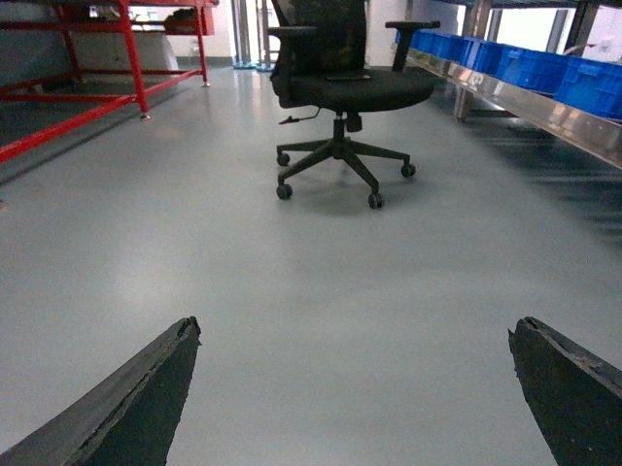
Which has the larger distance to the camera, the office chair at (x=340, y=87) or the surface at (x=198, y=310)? the office chair at (x=340, y=87)
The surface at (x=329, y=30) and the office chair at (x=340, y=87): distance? approx. 470 millimeters
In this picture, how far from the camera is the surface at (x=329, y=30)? approx. 1590 millimeters
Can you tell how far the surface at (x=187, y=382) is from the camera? approx. 92 millimeters
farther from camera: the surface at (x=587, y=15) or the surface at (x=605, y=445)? the surface at (x=587, y=15)
